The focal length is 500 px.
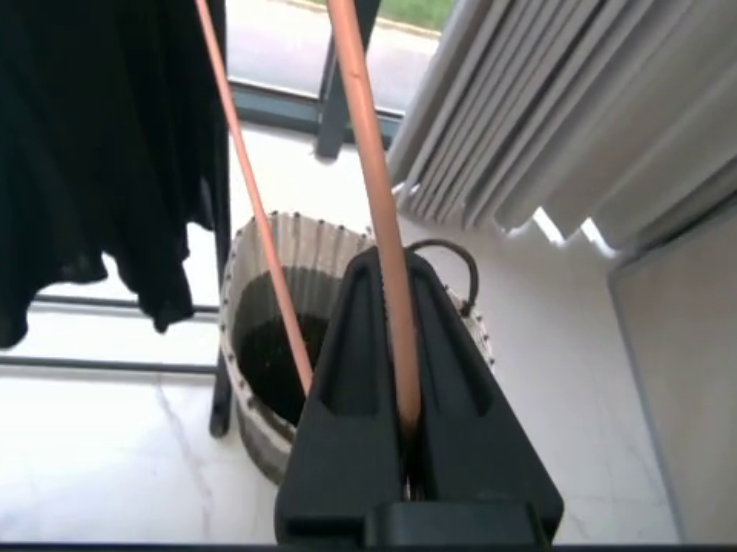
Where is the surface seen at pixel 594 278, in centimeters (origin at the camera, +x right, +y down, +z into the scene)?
(80.9, 0.8, 181.7)

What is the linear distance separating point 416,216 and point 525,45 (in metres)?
0.66

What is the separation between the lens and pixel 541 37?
1.06 m

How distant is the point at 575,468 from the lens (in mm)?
1499

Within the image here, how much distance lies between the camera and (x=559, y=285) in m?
1.77

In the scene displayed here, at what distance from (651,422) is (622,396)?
121mm

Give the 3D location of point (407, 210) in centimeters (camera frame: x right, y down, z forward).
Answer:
(12.4, -21.1, 161.5)

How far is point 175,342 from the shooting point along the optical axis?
1.25m

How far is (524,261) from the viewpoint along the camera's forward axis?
1754 millimetres

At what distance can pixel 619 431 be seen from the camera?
62.83 inches

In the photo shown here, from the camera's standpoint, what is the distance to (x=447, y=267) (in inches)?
62.00

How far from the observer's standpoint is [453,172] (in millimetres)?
1459

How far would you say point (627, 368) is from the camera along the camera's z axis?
1.71 metres

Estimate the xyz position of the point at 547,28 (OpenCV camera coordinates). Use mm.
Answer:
(371, -516, 1046)
